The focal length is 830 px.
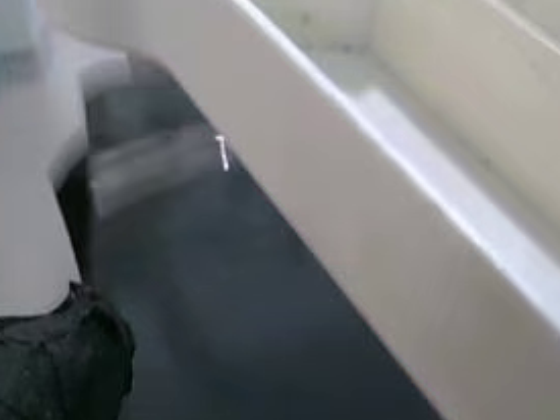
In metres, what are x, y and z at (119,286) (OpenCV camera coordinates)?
(-0.067, 0.032, 0.353)

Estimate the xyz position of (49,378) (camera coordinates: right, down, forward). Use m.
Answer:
(-0.022, 0.016, 0.080)

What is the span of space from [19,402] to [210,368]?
0.708 ft

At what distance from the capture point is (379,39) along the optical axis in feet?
0.684

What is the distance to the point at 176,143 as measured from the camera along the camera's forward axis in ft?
1.634

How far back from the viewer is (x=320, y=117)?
0.141 meters

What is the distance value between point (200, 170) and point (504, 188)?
30.5 centimetres

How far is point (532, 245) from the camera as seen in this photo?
15.2cm

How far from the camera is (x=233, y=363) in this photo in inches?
11.32

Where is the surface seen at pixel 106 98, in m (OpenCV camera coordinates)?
(-0.121, -0.077, 0.593)

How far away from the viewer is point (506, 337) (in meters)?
0.109

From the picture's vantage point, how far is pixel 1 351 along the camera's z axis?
8.2cm

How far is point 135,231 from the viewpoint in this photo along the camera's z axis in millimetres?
400

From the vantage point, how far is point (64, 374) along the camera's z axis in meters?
0.083
